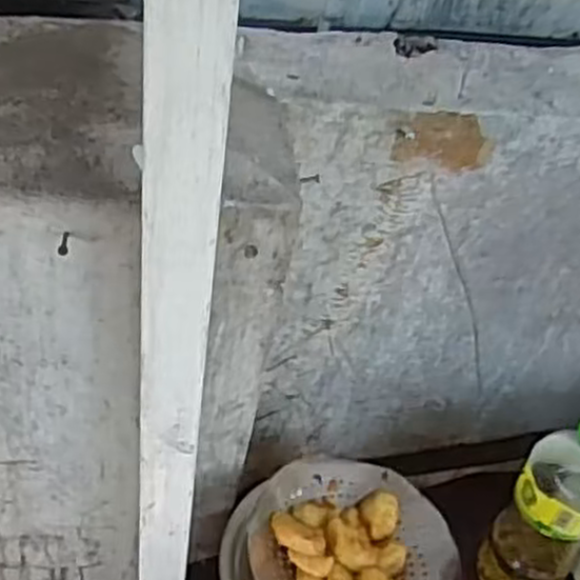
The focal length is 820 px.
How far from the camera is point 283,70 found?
0.590 meters

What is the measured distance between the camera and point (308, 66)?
59.3 cm

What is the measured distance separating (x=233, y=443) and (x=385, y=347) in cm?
18.5

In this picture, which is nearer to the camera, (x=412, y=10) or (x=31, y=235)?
(x=31, y=235)

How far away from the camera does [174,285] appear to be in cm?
44.2

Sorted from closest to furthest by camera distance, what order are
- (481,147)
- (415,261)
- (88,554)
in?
1. (481,147)
2. (415,261)
3. (88,554)

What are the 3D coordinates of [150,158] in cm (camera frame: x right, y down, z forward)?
(-6.6, -6.2, 38.4)

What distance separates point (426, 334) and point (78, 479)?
1.123 feet

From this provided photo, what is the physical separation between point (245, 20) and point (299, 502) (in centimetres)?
39.7

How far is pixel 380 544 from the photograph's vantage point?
0.686m

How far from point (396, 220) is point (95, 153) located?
276mm

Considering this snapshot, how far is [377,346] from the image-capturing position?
0.783m

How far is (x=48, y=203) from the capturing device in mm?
489

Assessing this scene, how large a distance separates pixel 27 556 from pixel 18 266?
0.386m

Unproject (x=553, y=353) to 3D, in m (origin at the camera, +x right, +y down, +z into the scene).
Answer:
(0.250, 0.060, 0.809)

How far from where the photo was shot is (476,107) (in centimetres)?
61.5

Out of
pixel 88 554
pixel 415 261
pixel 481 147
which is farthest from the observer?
pixel 88 554

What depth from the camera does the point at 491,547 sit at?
786 millimetres

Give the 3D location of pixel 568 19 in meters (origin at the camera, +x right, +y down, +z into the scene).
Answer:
(0.226, -0.220, 0.690)

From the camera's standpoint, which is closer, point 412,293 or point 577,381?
point 412,293

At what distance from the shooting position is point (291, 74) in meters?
0.590

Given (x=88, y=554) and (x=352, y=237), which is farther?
(x=88, y=554)

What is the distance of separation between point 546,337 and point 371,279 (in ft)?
0.631
